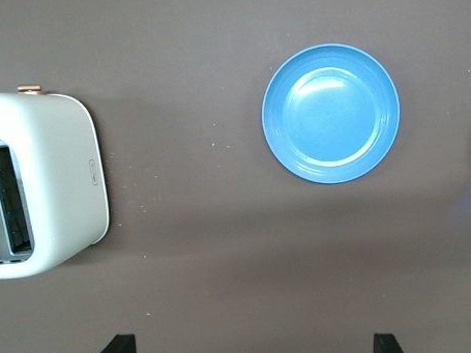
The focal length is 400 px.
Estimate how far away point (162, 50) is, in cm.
58.6
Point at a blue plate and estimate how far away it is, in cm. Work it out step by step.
Pixel: (330, 106)
Edge pixels: (262, 113), (399, 113)
Size in the image = 399 − 262 = 137 px
Physical size ≈ 19.8 cm
Distance from the camera = focal length × physical size / size in the image = 400 × 19.8 / 137 = 57.8 cm
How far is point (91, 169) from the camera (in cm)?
57.9
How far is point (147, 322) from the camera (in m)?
0.67
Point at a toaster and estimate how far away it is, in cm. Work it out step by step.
Pixel: (28, 139)
Edge pixels: (11, 93), (44, 270)
Size in the image = √((44 − 11)² + (270 − 93)²) = 180 px
Physical size ≈ 21.3 cm
Distance from the camera = focal length × physical size / size in the image = 400 × 21.3 / 180 = 47.3 cm
